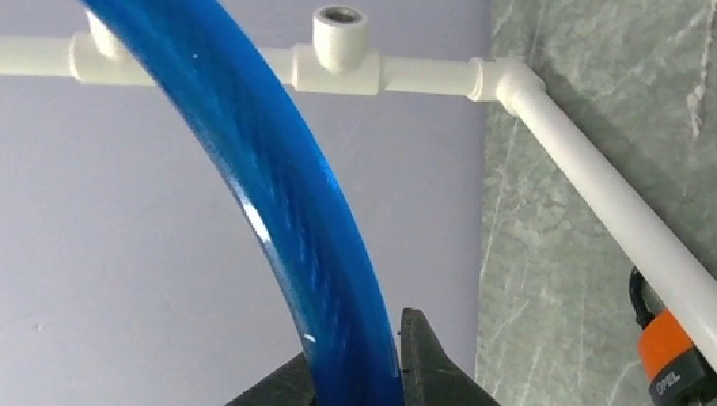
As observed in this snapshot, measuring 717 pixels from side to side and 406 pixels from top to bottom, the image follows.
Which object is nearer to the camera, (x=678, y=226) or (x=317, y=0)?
(x=678, y=226)

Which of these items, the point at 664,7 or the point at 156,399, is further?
the point at 156,399

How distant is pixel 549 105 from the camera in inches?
16.05

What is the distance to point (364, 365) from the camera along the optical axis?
0.080m

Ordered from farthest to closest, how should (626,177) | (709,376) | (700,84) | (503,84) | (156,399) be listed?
1. (156,399)
2. (503,84)
3. (626,177)
4. (700,84)
5. (709,376)

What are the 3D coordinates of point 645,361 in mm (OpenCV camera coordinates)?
(152, 84, 294)

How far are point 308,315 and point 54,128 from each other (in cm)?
52.2

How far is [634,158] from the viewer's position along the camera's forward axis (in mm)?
338

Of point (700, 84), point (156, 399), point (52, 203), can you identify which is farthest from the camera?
point (156, 399)

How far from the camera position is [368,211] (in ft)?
1.914

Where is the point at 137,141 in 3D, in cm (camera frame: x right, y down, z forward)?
(-19.4, -5.3, 54.2)

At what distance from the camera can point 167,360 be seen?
1.870 feet

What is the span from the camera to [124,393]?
1.863 ft

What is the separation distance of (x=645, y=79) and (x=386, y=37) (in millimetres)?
287

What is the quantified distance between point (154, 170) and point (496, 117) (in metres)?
0.313

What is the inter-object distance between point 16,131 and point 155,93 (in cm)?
11.8

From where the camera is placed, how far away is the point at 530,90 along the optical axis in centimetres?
42.7

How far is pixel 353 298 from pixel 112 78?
0.387 metres

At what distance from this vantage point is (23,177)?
53.1 cm

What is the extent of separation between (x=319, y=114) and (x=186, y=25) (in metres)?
0.492

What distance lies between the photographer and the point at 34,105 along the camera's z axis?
1.724 feet

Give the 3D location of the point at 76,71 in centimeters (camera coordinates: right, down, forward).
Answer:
(-18.5, -8.6, 41.1)

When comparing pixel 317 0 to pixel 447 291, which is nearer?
pixel 317 0
